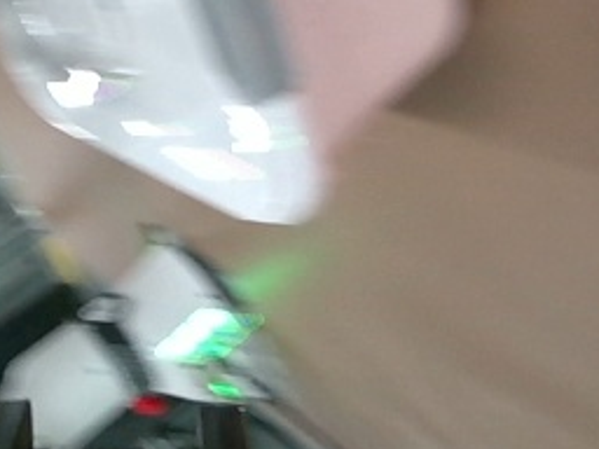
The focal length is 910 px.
the switch located at (x=239, y=24)-to-point (x=127, y=29) depth gap: 7.2 centimeters
point (x=380, y=92) vs point (x=267, y=108) nearer: Point (x=267, y=108)
range to point (x=536, y=270): 56.7 centimeters
closer to camera (point (x=424, y=361) vs point (x=78, y=358)): Point (x=424, y=361)
estimated 3D distance, the switch located at (x=239, y=24) to point (x=380, y=92): 10.9 centimeters
point (x=560, y=326) camera depth: 58.5 centimeters
